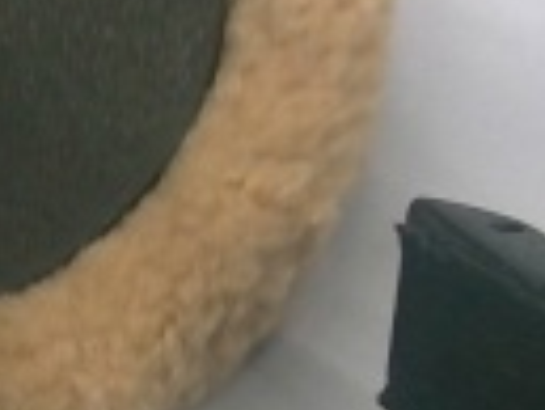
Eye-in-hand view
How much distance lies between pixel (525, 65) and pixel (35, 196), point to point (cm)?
Approximately 8.5 centimetres.

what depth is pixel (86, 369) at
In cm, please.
That's 10.7 centimetres.

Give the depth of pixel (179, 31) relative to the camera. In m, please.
It's roughly 0.122 metres from the lens.

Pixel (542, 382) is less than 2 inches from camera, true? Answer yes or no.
No.

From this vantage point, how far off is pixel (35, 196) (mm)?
114 millimetres or so.

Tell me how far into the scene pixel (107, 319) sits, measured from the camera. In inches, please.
Roughly 4.3 inches.

